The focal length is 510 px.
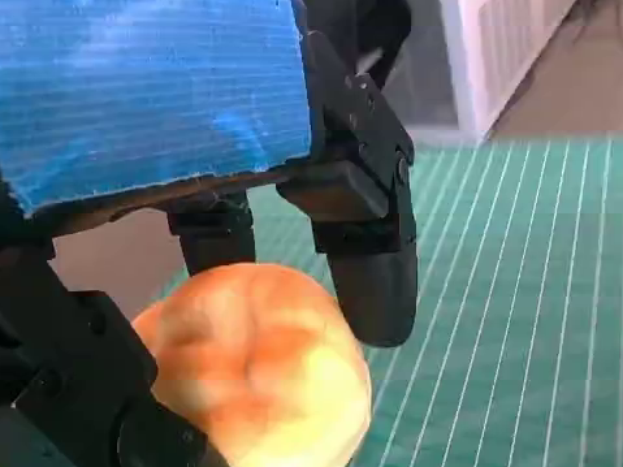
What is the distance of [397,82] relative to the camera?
1.684 meters

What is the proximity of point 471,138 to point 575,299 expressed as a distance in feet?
4.899

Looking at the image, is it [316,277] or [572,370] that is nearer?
[572,370]

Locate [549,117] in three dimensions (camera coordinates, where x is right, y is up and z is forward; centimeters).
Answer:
(74.5, 36.1, 162.3)

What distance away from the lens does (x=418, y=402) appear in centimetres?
18.2

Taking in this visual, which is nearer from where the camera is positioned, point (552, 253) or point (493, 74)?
point (552, 253)

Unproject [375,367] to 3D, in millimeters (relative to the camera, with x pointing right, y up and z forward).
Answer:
(25, -53, 200)

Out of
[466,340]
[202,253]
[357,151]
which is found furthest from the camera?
[466,340]

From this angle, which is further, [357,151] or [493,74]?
[493,74]

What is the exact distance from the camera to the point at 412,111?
1699 mm

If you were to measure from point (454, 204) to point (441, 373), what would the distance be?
0.359ft

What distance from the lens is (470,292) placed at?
0.716 ft

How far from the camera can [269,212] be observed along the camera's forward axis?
1.056 ft

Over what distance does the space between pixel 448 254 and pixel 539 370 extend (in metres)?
0.075

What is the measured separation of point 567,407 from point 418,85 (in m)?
1.577

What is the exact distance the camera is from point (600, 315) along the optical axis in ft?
0.623

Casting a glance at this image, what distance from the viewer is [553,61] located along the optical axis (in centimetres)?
192.2

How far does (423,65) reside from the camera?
157.7cm

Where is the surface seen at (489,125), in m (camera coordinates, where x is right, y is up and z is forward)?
(0.562, 0.339, 1.635)

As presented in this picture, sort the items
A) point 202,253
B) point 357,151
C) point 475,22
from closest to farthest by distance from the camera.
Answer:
point 357,151 < point 202,253 < point 475,22

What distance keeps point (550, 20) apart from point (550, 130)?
66.4cm

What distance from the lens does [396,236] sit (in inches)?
4.91

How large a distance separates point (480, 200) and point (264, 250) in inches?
4.69
